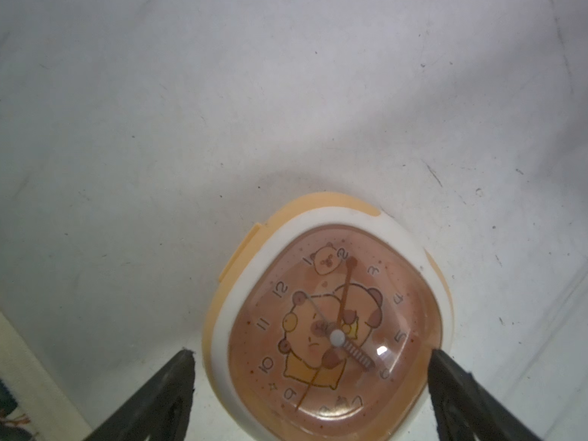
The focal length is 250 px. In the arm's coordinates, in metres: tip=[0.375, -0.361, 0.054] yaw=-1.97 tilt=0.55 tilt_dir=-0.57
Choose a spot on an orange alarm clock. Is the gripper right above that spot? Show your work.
Orange alarm clock: at (329, 323)
Where the gripper would land: (303, 358)
Offset right in the picture ≈ 0.010 m
Offset up in the picture ≈ 0.012 m
Picture right, in the arm's axes = (cos(yaw), sin(yaw)) = (cos(-1.97), sin(-1.97)) = (-0.389, -0.921)
Picture up, in the arm's axes = (-sin(yaw), cos(yaw)) = (0.921, -0.389)
Move = offset right × picture right + offset up × picture up = 0.010 × (-0.389, -0.921) + 0.012 × (0.921, -0.389) = (0.007, -0.014) m
New position = tip + move = (0.375, -0.361) + (0.007, -0.014) = (0.382, -0.375) m
Length of the move = √(0.007² + (-0.014)²) = 0.016 m
Lined up (within 0.02 m)? 0.016 < 0.02, so yes
